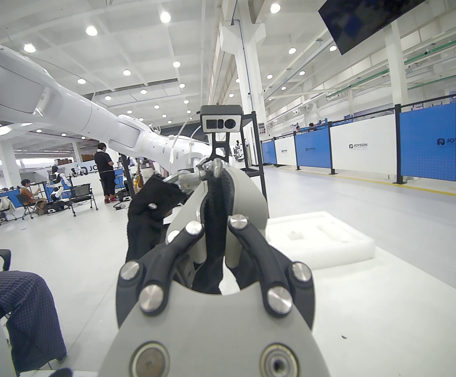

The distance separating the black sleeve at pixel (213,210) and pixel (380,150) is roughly 12.0 ft.
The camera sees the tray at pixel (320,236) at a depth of 1.5 ft.
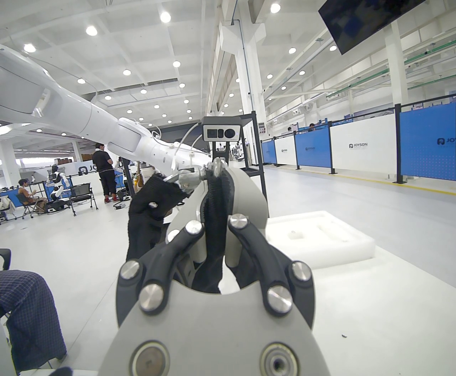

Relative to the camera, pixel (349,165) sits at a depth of 10.6 ft.
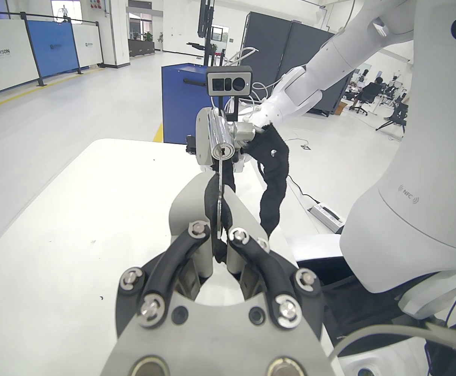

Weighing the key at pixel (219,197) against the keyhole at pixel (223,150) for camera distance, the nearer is the key.
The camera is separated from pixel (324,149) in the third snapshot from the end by 12.2 ft.
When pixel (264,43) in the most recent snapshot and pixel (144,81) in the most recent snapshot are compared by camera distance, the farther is pixel (144,81) in the most recent snapshot.
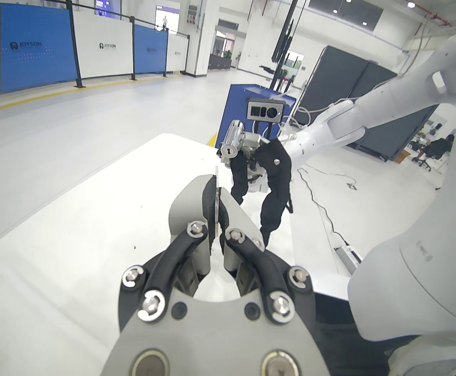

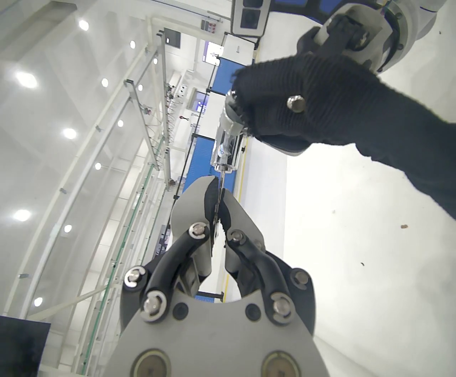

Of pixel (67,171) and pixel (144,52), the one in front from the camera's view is pixel (67,171).
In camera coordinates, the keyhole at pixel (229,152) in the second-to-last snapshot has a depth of 0.6 ft.
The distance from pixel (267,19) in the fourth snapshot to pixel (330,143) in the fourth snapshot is 23.6 ft.
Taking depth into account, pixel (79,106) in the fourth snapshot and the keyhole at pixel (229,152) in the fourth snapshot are 9.4 ft apart.
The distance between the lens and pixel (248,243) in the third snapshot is 0.3 ft.
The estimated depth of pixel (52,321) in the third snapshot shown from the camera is 0.7 ft.
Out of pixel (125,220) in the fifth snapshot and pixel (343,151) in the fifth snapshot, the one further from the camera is pixel (125,220) in the fifth snapshot.
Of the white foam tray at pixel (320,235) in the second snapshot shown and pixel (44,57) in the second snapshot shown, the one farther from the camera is pixel (44,57) in the second snapshot shown.
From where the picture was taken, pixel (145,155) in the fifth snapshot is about 19.1 ft away.
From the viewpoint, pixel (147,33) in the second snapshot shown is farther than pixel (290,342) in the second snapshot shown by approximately 11.3 ft.
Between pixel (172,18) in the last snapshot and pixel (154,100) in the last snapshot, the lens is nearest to pixel (172,18) in the last snapshot.
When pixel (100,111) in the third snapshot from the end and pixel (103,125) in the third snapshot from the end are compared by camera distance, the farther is pixel (100,111) in the third snapshot from the end.
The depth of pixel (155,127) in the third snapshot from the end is 7.5 ft.
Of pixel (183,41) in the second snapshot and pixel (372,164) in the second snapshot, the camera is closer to pixel (372,164) in the second snapshot.
